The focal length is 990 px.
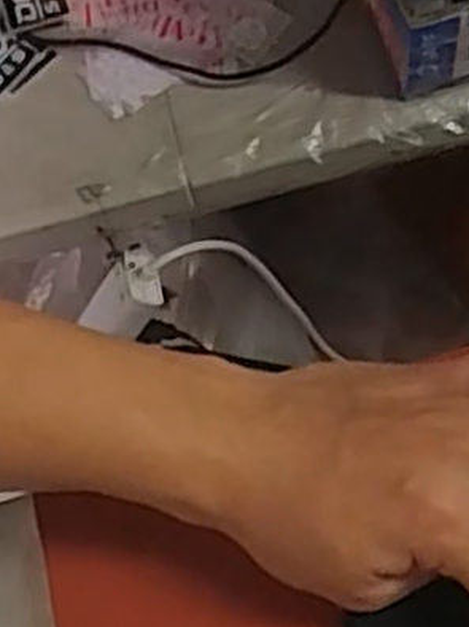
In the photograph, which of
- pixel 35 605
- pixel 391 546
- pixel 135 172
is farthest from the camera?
pixel 135 172

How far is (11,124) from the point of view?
2.009 feet

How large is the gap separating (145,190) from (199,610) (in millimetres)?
285

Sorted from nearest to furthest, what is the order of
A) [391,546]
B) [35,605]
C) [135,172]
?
[391,546] < [35,605] < [135,172]

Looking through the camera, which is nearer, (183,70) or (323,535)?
(323,535)

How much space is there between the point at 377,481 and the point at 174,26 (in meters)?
0.393

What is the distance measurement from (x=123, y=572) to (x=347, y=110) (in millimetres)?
320

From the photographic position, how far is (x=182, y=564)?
37.3 cm

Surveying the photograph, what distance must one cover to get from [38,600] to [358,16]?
387mm

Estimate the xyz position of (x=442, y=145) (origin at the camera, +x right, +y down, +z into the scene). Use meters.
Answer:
(0.127, -0.102, 0.588)

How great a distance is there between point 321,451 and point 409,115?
308 mm

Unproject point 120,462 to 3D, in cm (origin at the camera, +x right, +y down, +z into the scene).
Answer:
(-3.7, 4.9, 33.6)

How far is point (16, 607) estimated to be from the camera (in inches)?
15.71

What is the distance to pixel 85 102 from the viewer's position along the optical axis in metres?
0.615

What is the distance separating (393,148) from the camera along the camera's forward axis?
58.5 cm

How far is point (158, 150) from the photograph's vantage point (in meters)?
0.586

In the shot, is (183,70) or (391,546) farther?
(183,70)

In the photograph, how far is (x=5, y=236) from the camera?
59.7 cm

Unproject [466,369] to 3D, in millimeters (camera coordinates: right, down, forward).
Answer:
(87, 21, 363)

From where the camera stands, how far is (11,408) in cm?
33.0

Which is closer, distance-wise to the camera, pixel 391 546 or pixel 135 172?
pixel 391 546

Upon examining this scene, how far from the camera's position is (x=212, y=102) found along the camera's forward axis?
603 mm

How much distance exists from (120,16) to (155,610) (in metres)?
0.399
